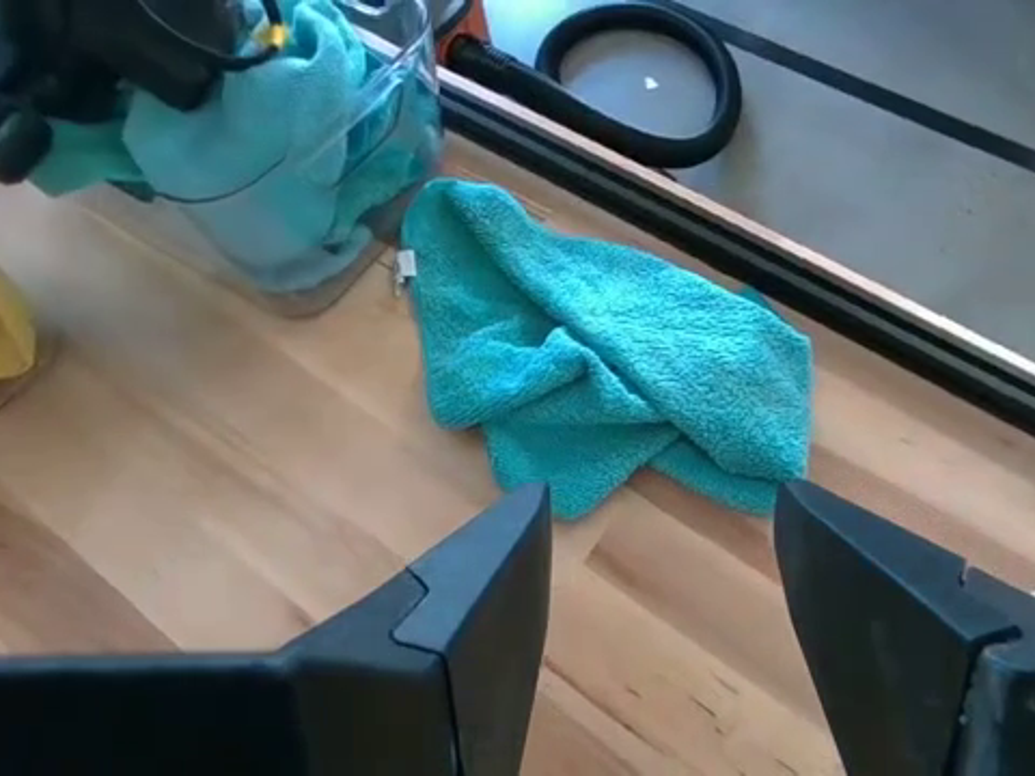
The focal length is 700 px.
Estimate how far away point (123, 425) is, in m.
0.36
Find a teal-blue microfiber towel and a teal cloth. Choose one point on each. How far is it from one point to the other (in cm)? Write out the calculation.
Teal-blue microfiber towel: at (617, 367), depth ≈ 34.6 cm
Teal cloth: at (309, 141), depth ≈ 33.7 cm
Gap across the image ≈ 18.5 cm
Depth gap = 34.6 - 33.7 = 0.9 cm
Total distance = sqrt(gap across the image^2 + depth gap^2) = sqrt(18.5^2 + 0.9^2) = 18.5 cm
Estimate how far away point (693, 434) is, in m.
0.33
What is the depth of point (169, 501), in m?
0.34
